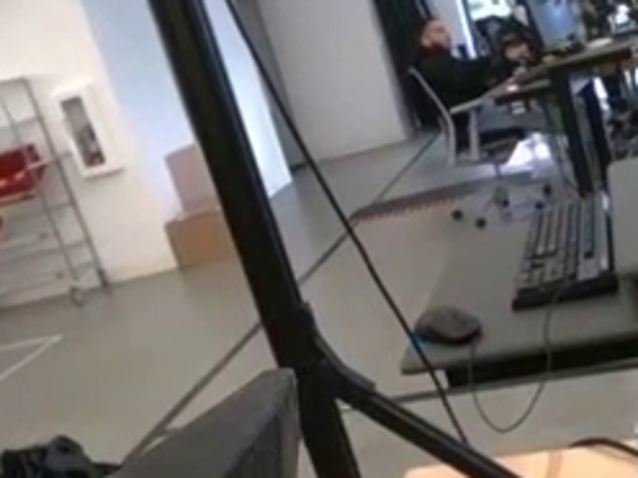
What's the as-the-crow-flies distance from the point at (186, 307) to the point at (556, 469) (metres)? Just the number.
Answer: 4.24
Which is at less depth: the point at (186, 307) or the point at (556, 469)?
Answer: point at (556, 469)
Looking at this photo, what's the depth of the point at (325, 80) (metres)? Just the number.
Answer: 6.02
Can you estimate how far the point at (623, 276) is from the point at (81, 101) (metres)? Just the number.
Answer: 5.09
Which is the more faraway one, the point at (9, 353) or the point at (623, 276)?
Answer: point at (9, 353)
